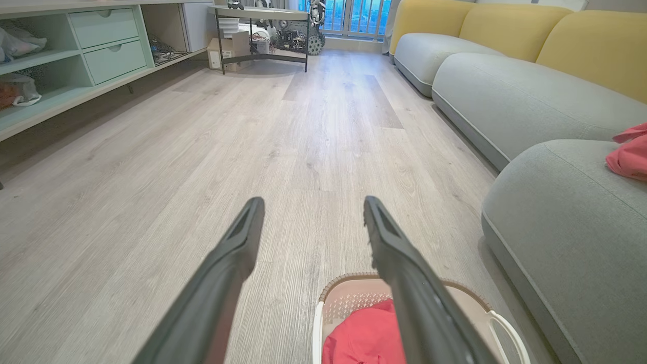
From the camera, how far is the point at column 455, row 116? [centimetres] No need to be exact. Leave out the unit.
137

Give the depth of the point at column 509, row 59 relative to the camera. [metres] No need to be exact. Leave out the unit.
1.38

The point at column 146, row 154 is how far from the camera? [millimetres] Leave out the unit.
994

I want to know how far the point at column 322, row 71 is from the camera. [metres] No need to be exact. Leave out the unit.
2.34

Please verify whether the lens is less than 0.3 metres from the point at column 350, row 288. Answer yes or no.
no

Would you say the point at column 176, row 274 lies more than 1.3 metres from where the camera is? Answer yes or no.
no

